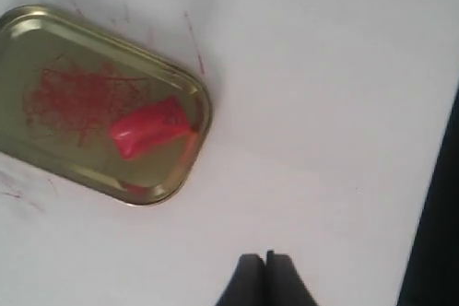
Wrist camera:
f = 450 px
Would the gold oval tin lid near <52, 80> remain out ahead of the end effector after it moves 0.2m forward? No.
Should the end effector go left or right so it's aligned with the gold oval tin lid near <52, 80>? left
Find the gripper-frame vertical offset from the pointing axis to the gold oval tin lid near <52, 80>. Up: 0.025m.
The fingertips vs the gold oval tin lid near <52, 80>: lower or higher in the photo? Lower.
